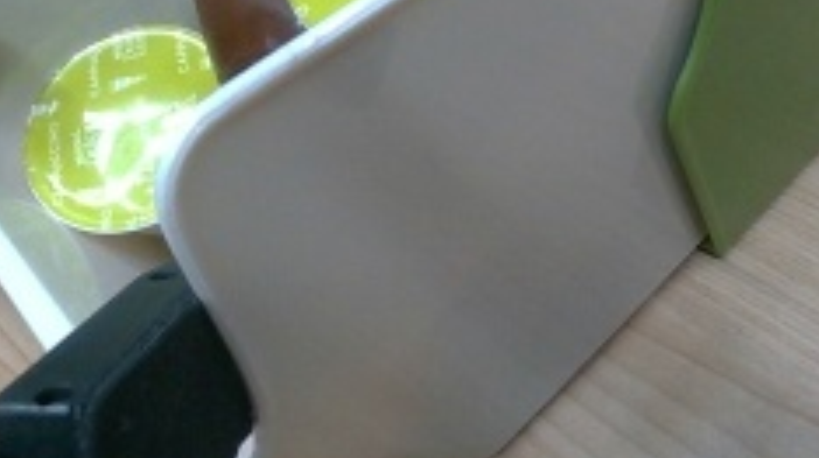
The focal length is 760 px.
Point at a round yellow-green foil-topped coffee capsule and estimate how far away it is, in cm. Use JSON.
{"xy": [113, 110], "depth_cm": 17.7}
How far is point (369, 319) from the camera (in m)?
0.091
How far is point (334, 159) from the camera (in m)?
0.073
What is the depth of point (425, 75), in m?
0.089
